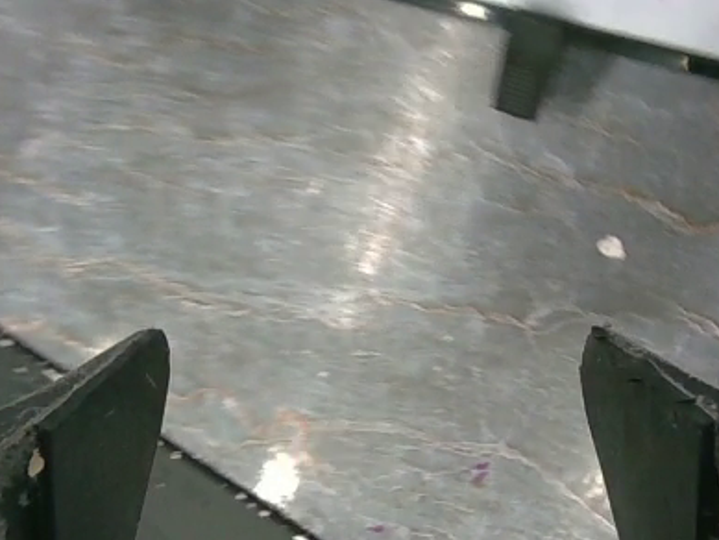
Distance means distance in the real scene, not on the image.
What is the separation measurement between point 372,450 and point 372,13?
0.15 metres

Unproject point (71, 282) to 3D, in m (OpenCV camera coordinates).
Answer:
(-0.118, 0.005, 0.299)

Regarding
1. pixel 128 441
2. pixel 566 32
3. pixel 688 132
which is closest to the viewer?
pixel 128 441

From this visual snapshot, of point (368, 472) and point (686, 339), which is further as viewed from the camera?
point (368, 472)

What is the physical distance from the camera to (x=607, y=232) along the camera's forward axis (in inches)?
8.27

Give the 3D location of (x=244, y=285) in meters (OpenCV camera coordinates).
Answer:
(-0.042, 0.006, 0.265)

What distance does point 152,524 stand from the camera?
309 millimetres

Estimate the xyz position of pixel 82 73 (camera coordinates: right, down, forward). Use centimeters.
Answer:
(-10.4, -7.4, 27.4)

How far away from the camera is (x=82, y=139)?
0.28 meters

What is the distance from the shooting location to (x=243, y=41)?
0.801 ft

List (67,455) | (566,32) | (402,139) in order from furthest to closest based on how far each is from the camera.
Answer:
(402,139)
(566,32)
(67,455)

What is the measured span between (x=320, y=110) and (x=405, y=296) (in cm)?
6.8

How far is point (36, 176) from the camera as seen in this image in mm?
294

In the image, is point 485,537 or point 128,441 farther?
point 485,537

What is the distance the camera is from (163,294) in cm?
28.2

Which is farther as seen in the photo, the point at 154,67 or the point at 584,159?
the point at 154,67

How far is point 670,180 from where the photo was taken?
0.656 ft

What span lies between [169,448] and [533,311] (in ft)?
0.53

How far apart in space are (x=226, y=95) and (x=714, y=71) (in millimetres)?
156

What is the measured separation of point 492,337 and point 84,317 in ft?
0.56

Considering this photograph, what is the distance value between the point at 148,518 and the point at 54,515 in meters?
0.23

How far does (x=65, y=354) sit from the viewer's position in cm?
31.0

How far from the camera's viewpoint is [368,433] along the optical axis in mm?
258
